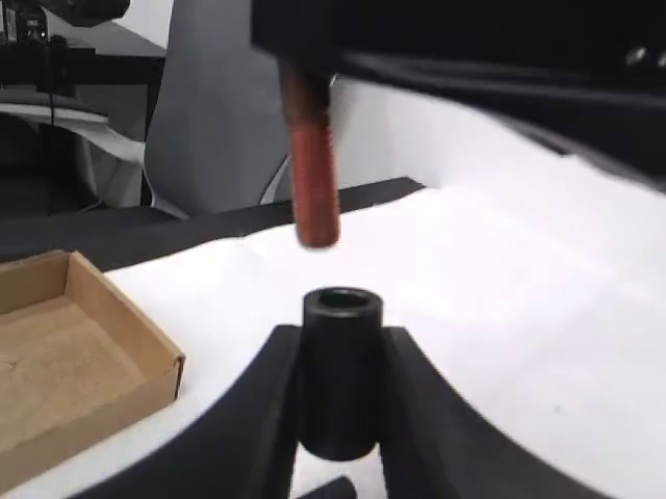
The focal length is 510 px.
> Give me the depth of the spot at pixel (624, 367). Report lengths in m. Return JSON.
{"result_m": 0.500}
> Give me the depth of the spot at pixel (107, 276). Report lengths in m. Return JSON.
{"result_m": 0.463}
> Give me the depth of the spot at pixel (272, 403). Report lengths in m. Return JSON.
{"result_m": 0.083}
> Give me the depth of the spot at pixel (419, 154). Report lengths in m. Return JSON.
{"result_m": 0.848}
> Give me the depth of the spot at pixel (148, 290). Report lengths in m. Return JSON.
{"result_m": 0.457}
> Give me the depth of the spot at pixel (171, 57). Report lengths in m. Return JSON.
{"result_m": 1.065}
